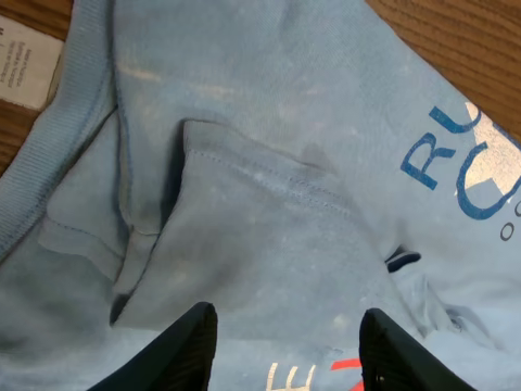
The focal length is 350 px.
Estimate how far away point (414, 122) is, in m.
0.190
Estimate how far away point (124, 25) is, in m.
0.129
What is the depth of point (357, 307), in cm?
18.7
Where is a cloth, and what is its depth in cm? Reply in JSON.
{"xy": [291, 71], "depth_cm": 15.5}
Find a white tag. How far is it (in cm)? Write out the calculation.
Pixel: (15, 53)
Edges: (2, 98), (25, 26)
Size in pixels = √((25 − 2)² + (98 − 26)²) = 76 px
Real size ≈ 2.6 cm
Depth = focal length × real size / size in pixels = 350 × 2.6 / 76 = 12.0 cm
